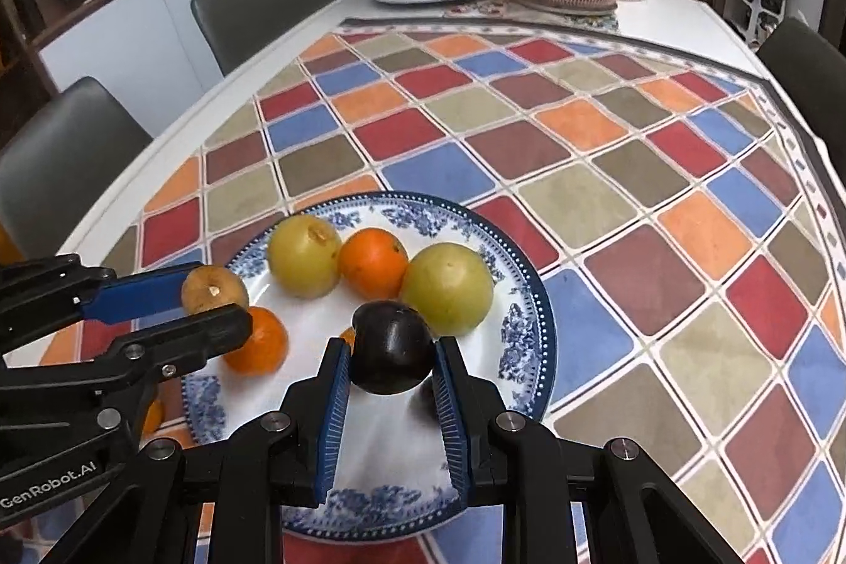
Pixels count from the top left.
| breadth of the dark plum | 2.5 cm |
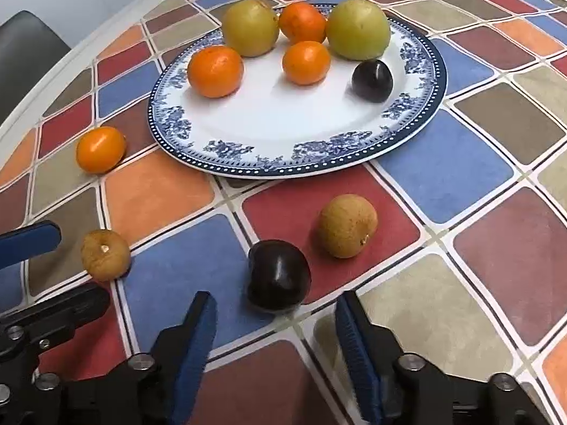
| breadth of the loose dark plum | 2.5 cm |
